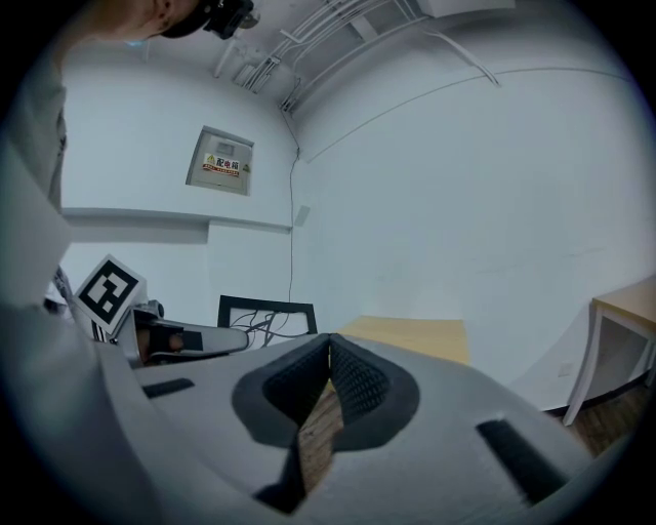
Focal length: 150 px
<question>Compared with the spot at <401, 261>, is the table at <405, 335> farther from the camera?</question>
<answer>No</answer>
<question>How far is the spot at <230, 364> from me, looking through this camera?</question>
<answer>5.9 cm</answer>
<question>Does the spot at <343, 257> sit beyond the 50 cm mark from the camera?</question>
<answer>Yes</answer>
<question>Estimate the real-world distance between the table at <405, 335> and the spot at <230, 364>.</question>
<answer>71.2 cm</answer>
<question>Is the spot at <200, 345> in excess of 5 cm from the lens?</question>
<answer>Yes</answer>
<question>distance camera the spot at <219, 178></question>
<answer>91.0 cm</answer>
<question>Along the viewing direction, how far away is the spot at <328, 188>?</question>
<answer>117.0 cm</answer>
